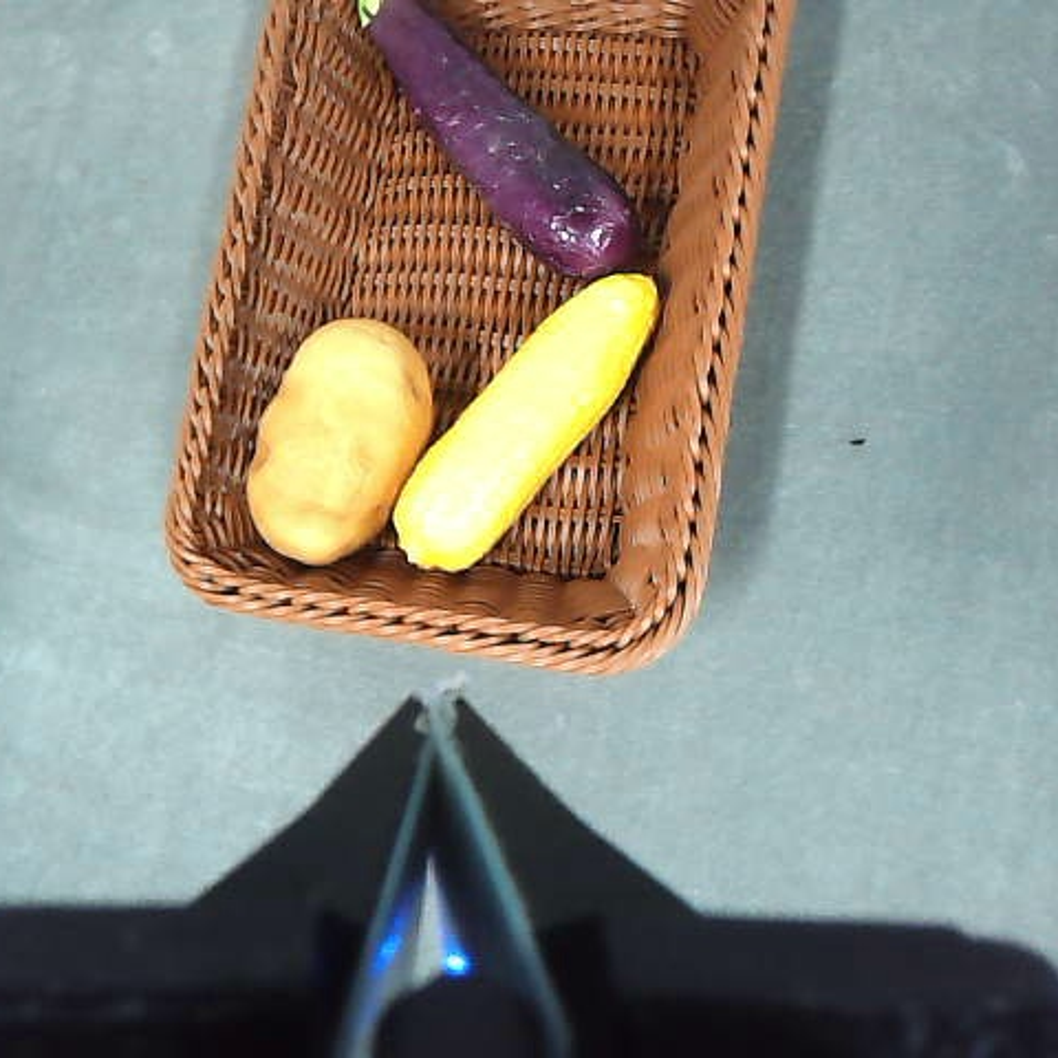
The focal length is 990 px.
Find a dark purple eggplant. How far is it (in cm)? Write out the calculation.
Pixel: (501, 137)
Edges: (465, 176), (534, 108)
Span in pixels = √((534 − 465)² + (176 − 108)²) = 97 px
True span ≈ 3.5 cm
Distance from the camera = focal length × true span ÷ span in pixels = 990 × 3.5 ÷ 97 = 35.7 cm
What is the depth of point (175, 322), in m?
0.445
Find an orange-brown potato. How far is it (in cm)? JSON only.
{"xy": [340, 439], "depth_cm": 34.7}
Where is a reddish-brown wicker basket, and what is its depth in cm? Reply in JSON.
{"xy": [713, 331], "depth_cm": 33.1}
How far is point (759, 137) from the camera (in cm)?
34.2
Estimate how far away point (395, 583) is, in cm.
36.6
